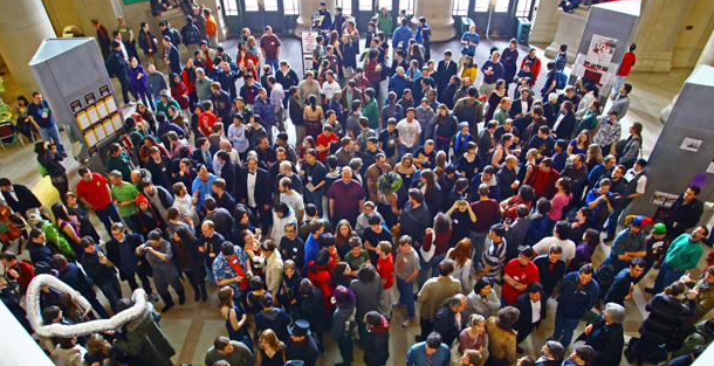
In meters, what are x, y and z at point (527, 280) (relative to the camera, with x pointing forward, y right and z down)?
(5.15, 2.00, 1.14)

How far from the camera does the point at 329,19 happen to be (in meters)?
13.9

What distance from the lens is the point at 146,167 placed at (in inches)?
281

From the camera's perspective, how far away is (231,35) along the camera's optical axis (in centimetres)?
1757

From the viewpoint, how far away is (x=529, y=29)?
16172mm

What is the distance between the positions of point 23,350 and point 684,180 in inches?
350

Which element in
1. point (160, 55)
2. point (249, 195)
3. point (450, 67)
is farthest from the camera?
point (160, 55)

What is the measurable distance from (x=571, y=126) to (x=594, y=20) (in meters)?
3.80

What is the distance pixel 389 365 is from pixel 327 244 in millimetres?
1858

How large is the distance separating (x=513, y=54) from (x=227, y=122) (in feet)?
23.3

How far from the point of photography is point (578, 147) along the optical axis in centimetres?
741

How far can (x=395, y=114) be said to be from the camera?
8640 millimetres

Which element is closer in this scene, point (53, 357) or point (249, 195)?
point (53, 357)

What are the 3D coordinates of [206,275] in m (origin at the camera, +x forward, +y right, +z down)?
(6.95, -2.32, 1.43)

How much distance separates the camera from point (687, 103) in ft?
22.6

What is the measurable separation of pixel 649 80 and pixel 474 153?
10.6 metres

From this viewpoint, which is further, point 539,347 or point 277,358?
point 539,347

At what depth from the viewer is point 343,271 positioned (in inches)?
206

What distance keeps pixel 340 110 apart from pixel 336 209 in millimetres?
2767

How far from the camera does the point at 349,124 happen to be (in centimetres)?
834

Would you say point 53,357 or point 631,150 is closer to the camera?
point 53,357

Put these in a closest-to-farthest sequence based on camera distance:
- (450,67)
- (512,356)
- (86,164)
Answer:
(512,356)
(86,164)
(450,67)

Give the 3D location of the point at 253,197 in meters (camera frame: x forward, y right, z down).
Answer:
(7.15, -1.65, 0.22)
